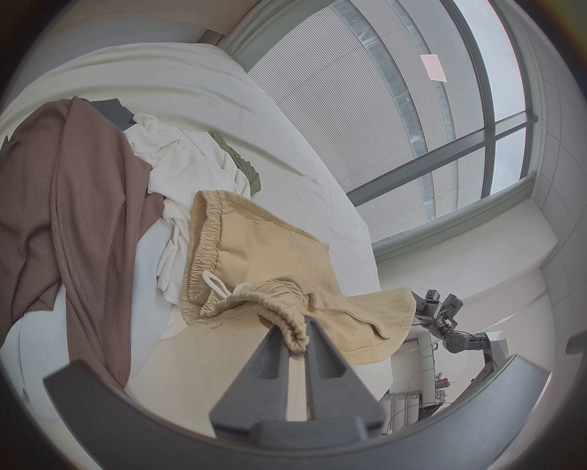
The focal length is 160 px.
Please determine how far apart the spot at (374, 192) and the spot at (415, 132) are. Report lengths in inches.
Answer: 25.3
Give me the depth of the spot at (249, 124). Report lengths in inches.
Answer: 17.5
Looking at this photo, what's the depth of the spot at (167, 187)? Report lengths in inches.
Answer: 6.5
Distance between the spot at (149, 210) and the spot at (167, 187) please
Report lengths in inches.
Answer: 1.5
Has the spot at (149, 210) got more than 10 inches of space between it and the camera?
Answer: No.
Assess if the spot at (194, 338) is at a larger distance from the camera than the spot at (374, 192).
Answer: No.
Give me the range from the camera to the spot at (404, 360). Report lengths in inches.
Answer: 62.6
The spot at (415, 132) — depth? Report lengths in inches.
Answer: 37.1
